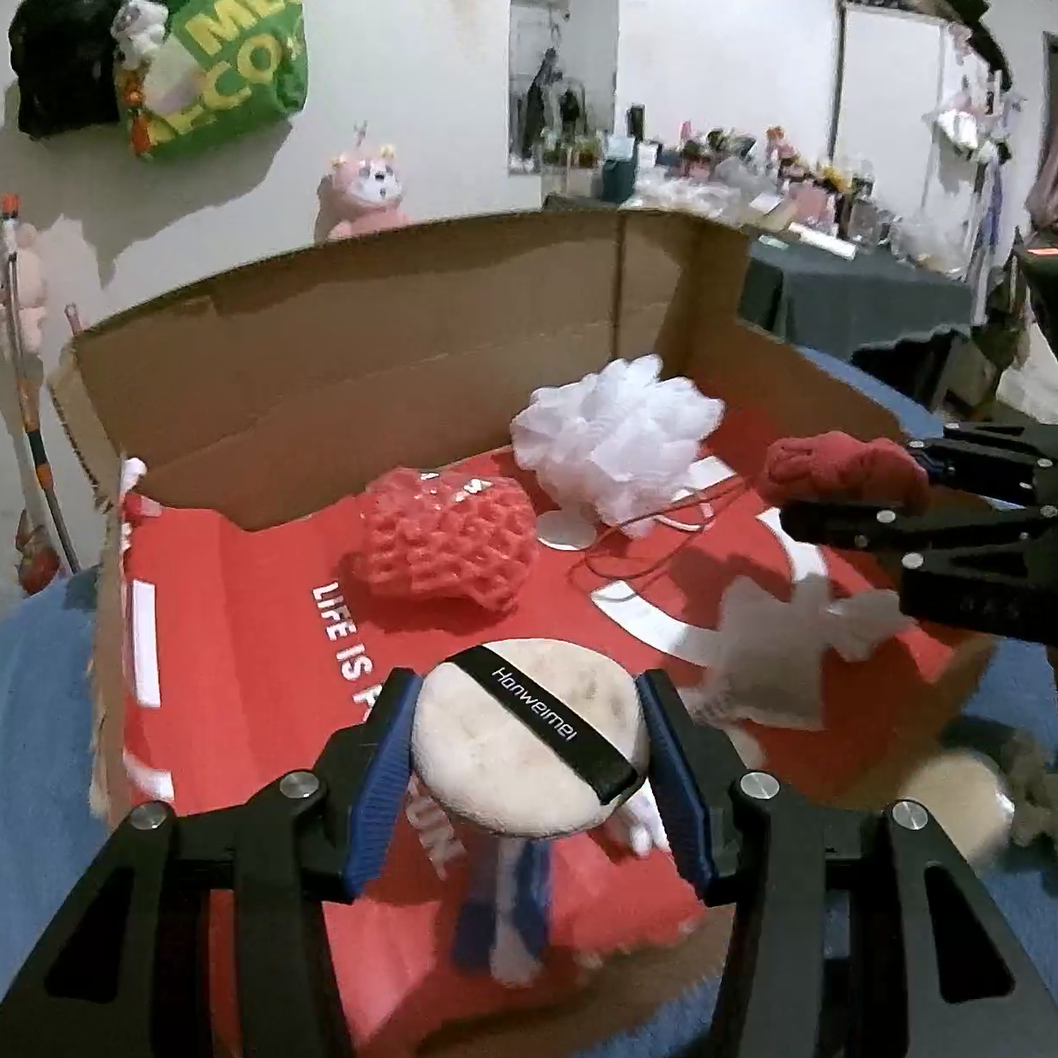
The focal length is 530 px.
To centre the cardboard box at pixel (x=265, y=389) in a zoomed-in view, which direction should the view window pan, left or right?
Answer:
left
If you slide a sheet of paper up over the printed photo from its bottom edge, which of the white bath puff at pixel (x=608, y=443) or the round powder puff at pixel (x=480, y=760) gets hidden first?
Answer:
the round powder puff
